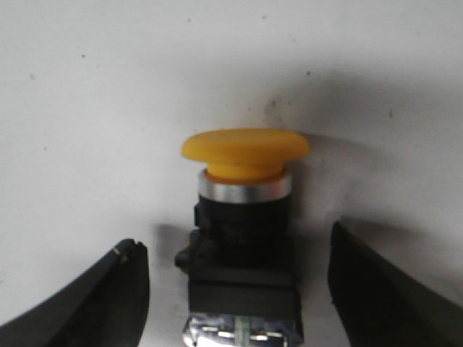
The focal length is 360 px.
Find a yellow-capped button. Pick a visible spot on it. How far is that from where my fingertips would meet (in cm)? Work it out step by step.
Where the fingertips would meet: pixel (238, 262), depth ≈ 11.7 cm
Yellow-capped button: pixel (251, 155), depth ≈ 9.3 cm
Ahead = object depth - fingertip depth = 9.3 - 11.7 = -2.4 cm
Right of the fingertips ≈ 0.3 cm
Down from the fingertips ≈ -3.5 cm
Straight-line distance = √(ahead² + right² + down²) = √((-2.4)² + 0.3² + (-3.5)²) = 4.3 cm
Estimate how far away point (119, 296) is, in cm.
9.3
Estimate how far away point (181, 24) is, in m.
0.124
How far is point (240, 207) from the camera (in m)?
0.099
